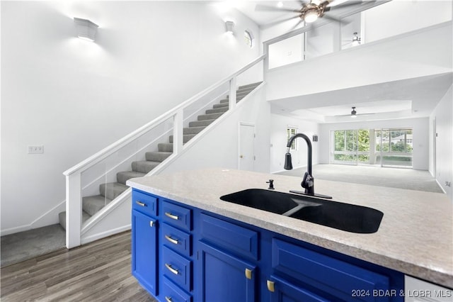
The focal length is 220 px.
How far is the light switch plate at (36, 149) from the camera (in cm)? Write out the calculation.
Endpoints: (27, 149), (44, 149)
Actual span ≈ 23.4 cm
Span in the image = 44 - 27 = 17 px
Distance = focal length · actual span / span in the image = 220 · 23.4 / 17 = 302.8 cm
